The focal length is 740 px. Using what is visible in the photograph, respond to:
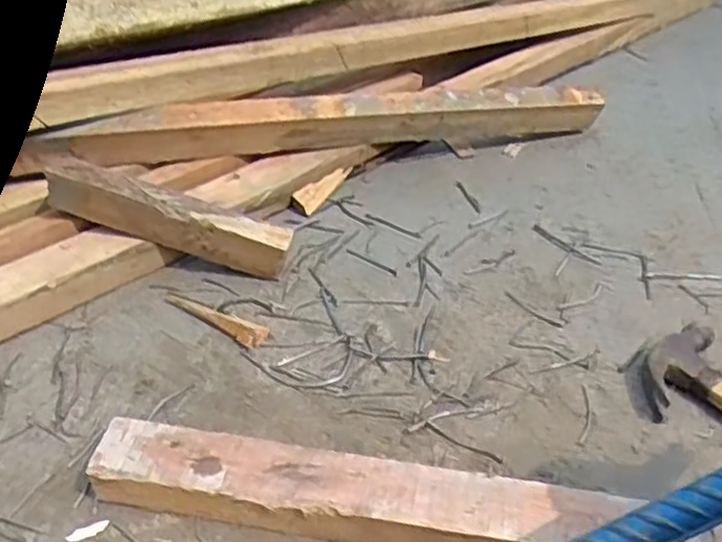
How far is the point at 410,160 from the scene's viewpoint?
1015mm

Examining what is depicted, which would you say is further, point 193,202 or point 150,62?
point 150,62

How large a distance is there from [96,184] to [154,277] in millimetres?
123

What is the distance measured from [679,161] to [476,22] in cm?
34.1

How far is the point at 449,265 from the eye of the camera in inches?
33.67

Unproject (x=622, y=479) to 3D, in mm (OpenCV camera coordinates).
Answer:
(223, 178, 635)

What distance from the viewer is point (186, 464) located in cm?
58.1

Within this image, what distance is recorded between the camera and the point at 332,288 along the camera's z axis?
0.821m

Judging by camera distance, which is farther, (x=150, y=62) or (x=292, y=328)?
(x=150, y=62)

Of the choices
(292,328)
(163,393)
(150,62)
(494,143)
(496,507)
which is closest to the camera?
(496,507)

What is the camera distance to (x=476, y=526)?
54.2 centimetres

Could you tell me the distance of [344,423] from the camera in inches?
26.15

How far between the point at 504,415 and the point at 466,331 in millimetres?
119

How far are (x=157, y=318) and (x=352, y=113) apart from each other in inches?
13.94

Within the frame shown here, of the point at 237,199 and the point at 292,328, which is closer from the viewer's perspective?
the point at 292,328

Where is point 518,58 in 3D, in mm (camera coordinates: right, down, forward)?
(235, -318, 1113)

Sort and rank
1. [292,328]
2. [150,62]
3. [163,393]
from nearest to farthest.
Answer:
[163,393]
[292,328]
[150,62]

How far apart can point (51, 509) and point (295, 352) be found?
25.8cm

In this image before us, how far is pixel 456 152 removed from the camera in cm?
105.8

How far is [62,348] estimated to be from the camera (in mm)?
736

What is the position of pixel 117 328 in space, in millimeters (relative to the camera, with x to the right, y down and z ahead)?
(-248, 58, 760)

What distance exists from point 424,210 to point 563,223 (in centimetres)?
17.5

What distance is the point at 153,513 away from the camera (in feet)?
1.935
